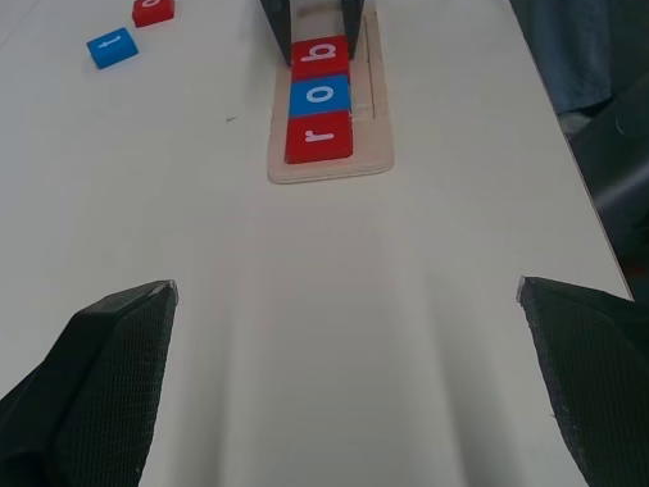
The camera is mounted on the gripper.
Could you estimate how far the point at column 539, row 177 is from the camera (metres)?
About 0.243 m.
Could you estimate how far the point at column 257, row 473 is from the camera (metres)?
About 0.176 m.
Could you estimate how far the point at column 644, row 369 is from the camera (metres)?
About 0.068 m.
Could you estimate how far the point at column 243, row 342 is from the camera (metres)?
About 0.211 m.
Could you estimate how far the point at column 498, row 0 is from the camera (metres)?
About 0.348 m.
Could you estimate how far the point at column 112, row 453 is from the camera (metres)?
About 0.069 m.
